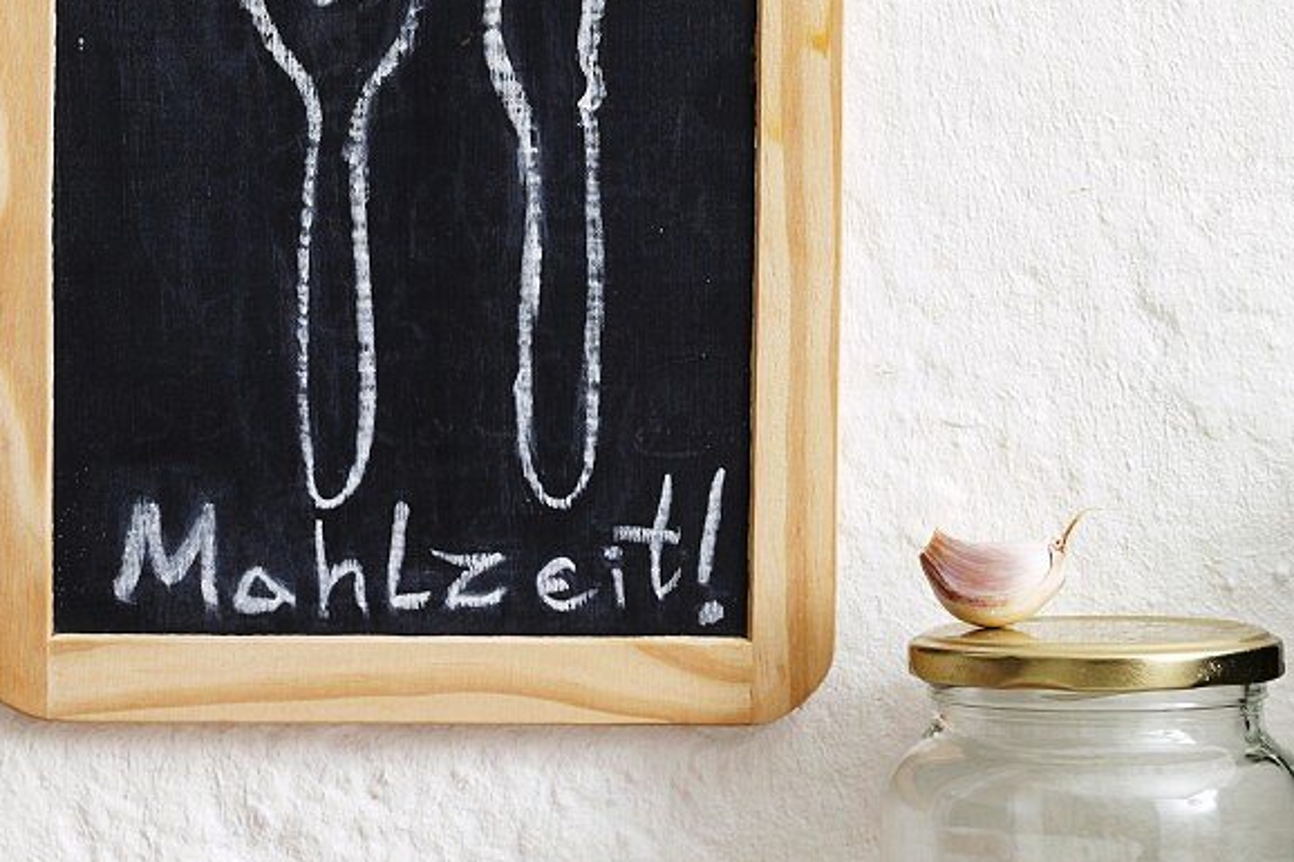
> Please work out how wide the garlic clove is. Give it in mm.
21
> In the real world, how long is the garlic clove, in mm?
36
